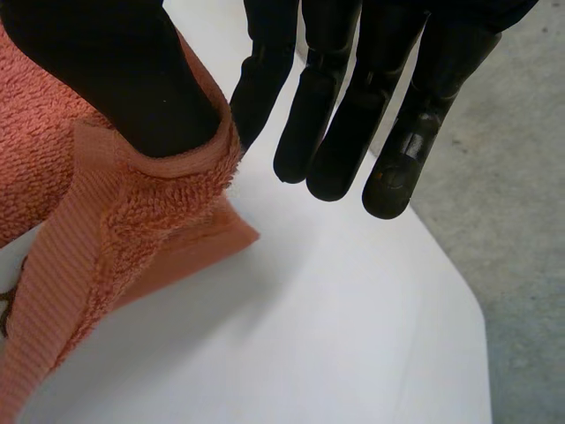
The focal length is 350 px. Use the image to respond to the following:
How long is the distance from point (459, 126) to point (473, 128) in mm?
19

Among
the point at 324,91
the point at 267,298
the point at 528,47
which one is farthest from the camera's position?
the point at 528,47

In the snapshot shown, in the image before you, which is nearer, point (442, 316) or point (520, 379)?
point (442, 316)

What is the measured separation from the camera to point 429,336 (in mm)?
338

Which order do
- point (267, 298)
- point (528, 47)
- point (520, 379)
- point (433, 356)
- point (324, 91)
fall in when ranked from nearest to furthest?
point (324, 91) < point (267, 298) < point (433, 356) < point (528, 47) < point (520, 379)

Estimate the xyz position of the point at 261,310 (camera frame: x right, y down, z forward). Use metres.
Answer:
(-0.010, 0.058, 0.199)

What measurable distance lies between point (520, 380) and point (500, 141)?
1.254ft

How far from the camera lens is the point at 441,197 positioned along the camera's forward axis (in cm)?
53.4

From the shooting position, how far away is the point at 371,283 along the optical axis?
30.8cm

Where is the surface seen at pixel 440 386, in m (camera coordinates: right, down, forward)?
(0.142, 0.157, 0.304)

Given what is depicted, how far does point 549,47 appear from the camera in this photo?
0.43 m

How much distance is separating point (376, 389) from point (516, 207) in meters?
0.39

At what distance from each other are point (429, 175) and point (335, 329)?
37.8cm

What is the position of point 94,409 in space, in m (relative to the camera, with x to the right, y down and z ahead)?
(-0.065, 0.070, 0.120)

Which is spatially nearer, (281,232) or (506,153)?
(281,232)

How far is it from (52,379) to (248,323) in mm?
93

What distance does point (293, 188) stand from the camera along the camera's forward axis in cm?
30.3

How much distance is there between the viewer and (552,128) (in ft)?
1.47

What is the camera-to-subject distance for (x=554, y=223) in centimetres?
47.4

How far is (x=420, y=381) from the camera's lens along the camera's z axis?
28.4cm

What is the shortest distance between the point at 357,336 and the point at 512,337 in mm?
437

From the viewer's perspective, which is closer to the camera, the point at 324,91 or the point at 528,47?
the point at 324,91

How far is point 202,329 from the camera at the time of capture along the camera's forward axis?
166 millimetres
